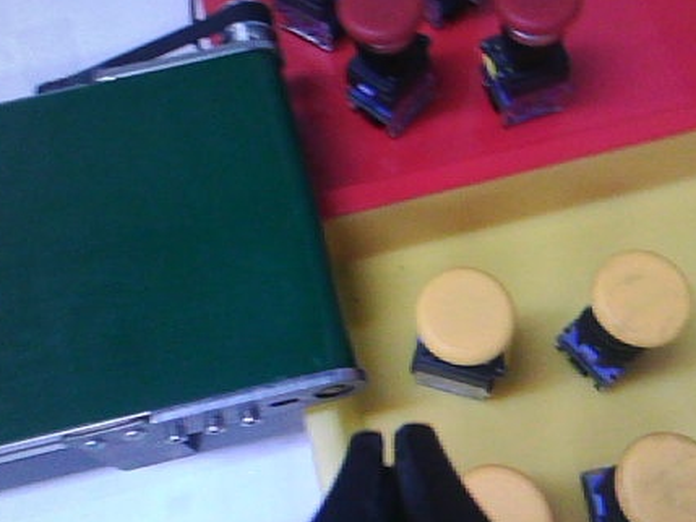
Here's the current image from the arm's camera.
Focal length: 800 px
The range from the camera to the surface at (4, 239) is 33.0 centimetres.
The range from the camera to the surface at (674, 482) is 27.0 centimetres.
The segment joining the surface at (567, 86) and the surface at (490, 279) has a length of 14.0 centimetres.
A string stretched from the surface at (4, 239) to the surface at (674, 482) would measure 27.1 centimetres.
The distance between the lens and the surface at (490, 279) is 29.9 centimetres.
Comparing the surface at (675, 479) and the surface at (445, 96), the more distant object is the surface at (445, 96).
